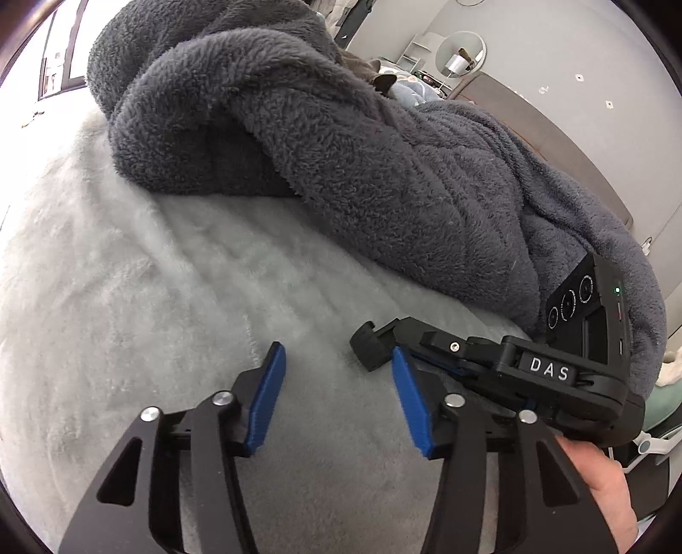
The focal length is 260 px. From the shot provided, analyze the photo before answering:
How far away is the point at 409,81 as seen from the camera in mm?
590

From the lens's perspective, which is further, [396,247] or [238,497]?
[396,247]

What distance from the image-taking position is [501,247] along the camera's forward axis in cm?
20.8

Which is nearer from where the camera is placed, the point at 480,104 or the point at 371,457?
the point at 371,457

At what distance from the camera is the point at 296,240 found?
0.181 metres

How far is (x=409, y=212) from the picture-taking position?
0.169m

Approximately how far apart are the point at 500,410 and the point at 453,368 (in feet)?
0.264

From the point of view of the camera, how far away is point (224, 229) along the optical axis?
15.3cm

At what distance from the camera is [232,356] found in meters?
0.106

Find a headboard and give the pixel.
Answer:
(554, 140)

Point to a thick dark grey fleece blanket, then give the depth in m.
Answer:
(341, 140), 0.126 m

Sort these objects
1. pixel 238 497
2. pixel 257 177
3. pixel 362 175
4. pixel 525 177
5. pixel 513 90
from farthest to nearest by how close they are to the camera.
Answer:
pixel 513 90
pixel 525 177
pixel 257 177
pixel 362 175
pixel 238 497

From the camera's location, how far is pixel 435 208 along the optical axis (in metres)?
0.180

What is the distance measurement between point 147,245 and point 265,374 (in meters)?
0.096

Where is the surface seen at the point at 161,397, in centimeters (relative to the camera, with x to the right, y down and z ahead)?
(-6.9, 4.4, 7.7)

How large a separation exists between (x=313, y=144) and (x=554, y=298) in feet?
0.720

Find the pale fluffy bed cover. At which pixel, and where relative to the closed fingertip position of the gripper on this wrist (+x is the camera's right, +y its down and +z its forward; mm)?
(178, 298), offset (-76, -27, -22)

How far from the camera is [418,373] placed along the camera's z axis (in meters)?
0.099

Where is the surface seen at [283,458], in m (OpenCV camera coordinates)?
(-0.022, 0.070, 0.086)

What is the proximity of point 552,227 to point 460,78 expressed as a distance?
1998mm
